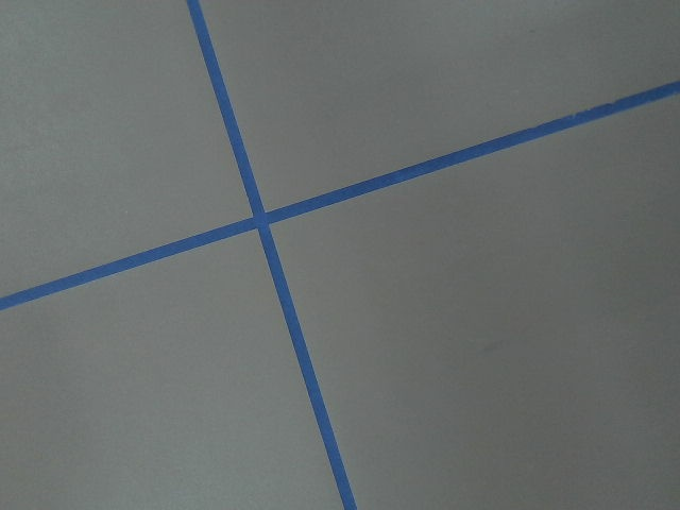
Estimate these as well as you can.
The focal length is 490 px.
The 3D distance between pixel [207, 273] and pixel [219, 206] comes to 6 centimetres.
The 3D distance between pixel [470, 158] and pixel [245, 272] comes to 20 centimetres.
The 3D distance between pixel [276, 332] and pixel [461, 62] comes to 27 centimetres.
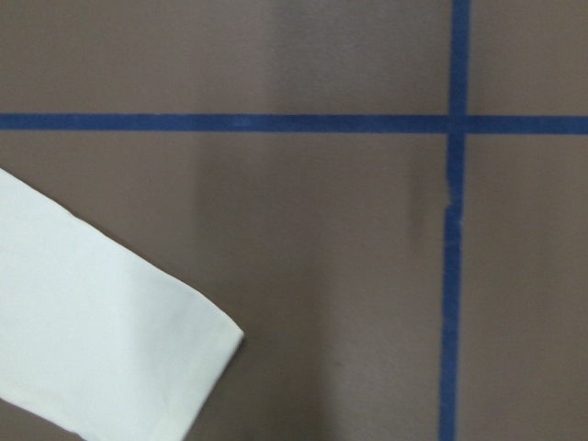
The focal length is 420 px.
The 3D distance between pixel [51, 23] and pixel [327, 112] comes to 17 centimetres.
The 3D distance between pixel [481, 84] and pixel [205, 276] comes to 19 centimetres.
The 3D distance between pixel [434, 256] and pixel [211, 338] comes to 14 centimetres.
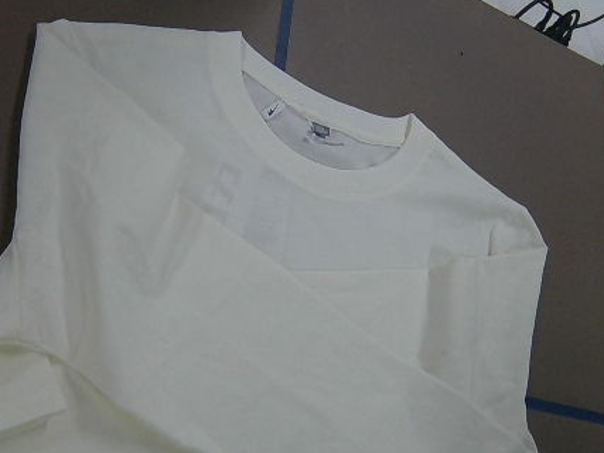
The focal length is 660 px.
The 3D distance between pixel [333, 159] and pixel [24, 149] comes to 23 centimetres.
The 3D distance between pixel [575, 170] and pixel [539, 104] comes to 8 centimetres.
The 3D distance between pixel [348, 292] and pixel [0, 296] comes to 24 centimetres.
